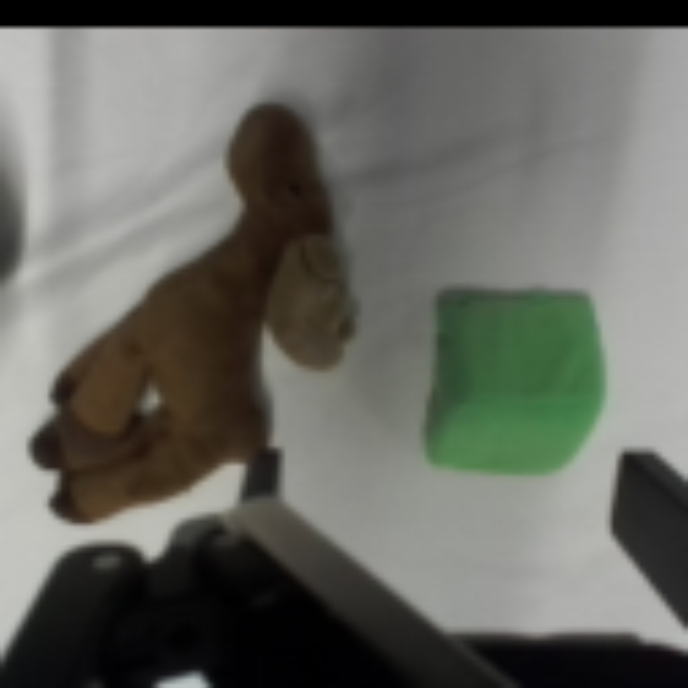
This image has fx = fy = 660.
Q: closer one? the spot at pixel <8, 581> / the green triangle near <516, 379>
Reply in plain English.
A: The green triangle near <516, 379> is in front.
Q: Give the depth of the spot at pixel <548, 341> relative to the camera. In m, please. Roughly is fine. Reply in plain English.
A: It's about 0.33 meters away.
Q: Find the distance between the spot at pixel <472, 434> and the camera. In m, please. Roughly is fine. Reply in plain English.
A: Maybe 0.33 meters.
Q: Camera-to-spot at pixel <248, 352> range in m? Roughly is fine. Reply in plain English.
A: Roughly 0.32 meters.
Q: Give me the range from the camera to the spot at pixel <210, 117>. In m, please. Roughly is fine. Reply in plain English.
A: 0.33 meters from the camera.
